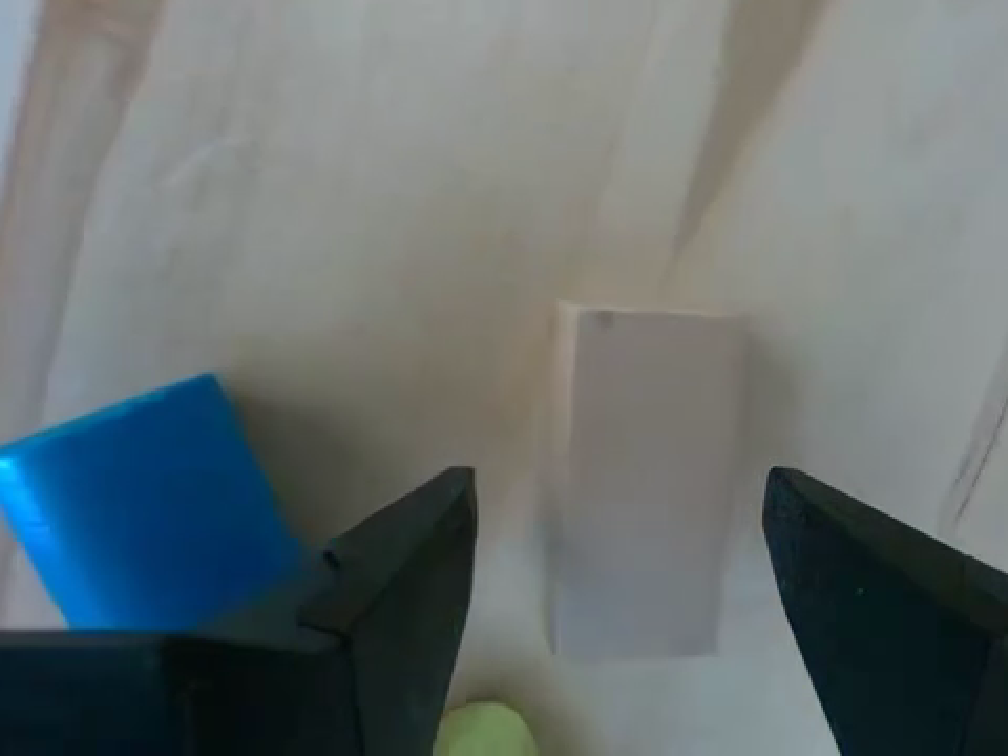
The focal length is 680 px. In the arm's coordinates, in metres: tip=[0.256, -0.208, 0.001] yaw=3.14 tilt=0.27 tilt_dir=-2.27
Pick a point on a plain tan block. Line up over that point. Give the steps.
Plain tan block: pixel (645, 481)
Going straight down, the gripper lands at: (619, 484)
Offset right in the picture ≈ 0.004 m
Offset up in the picture ≈ 0.000 m
Picture right, in the arm's axes = (cos(yaw), sin(yaw)) = (cos(3.14), sin(3.14)) = (-1.000, 0.002)
Picture up, in the arm's axes = (-sin(yaw), cos(yaw)) = (-0.002, -1.000)
Move = offset right × picture right + offset up × picture up = 0.004 × (-1.000, 0.002) + 0.000 × (-0.002, -1.000) = (-0.004, 0.000) m
Goal = tip + move = (0.256, -0.208) + (-0.004, 0.000) = (0.252, -0.208) m
Distance to move = √((-0.004)² + 0.000²) = 0.004 m
Lined up before the move (within 0.02 m)? 0.004 < 0.02, so yes
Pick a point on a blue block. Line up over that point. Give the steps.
Blue block: pixel (135, 505)
Going straight down, the gripper lands at: (619, 484)
Offset right in the picture ≈ -0.073 m
Offset up in the picture ≈ 0.005 m, after correcting for the viewing angle (in raw pixels, the point is below the landing spot)
Picture right, in the arm's axes = (cos(yaw), sin(yaw)) = (cos(3.14), sin(3.14)) = (-1.000, 0.002)
Picture up, in the arm's axes = (-sin(yaw), cos(yaw)) = (-0.002, -1.000)
Move = offset right × picture right + offset up × picture up = -0.073 × (-1.000, 0.002) + 0.005 × (-0.002, -1.000) = (0.073, -0.005) m
Goal = tip + move = (0.256, -0.208) + (0.073, -0.005) = (0.329, -0.213) m
Distance to move = √(0.073² + (-0.005)²) = 0.073 m
Lined up before the move (within 0.02 m)? 0.073 ≥ 0.02, so no
